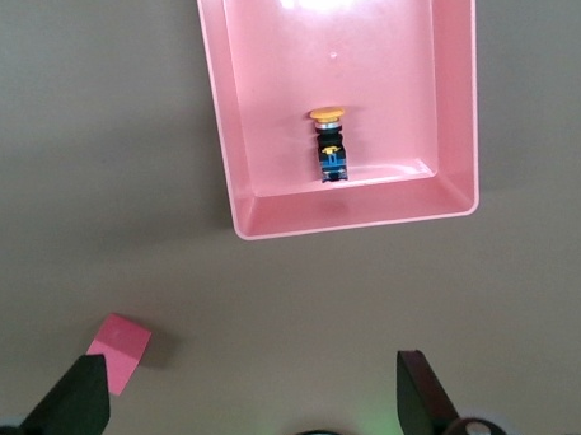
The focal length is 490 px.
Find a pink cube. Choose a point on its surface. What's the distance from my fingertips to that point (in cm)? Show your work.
Where the fingertips would meet: at (252, 359), depth ≈ 16.4 cm
Pink cube: at (122, 340), depth ≈ 60.3 cm
Ahead = object depth − fingertip depth = 60.3 − 16.4 = 43.9 cm
Right of the fingertips ≈ -18.9 cm
Down from the fingertips ≈ 13.7 cm
Straight-line distance = √(ahead² + right² + down²) = √(43.9² + (-18.9)² + 13.7²) = 49.7 cm
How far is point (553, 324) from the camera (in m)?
0.630
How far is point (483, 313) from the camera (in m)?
0.626
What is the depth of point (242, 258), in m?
0.607
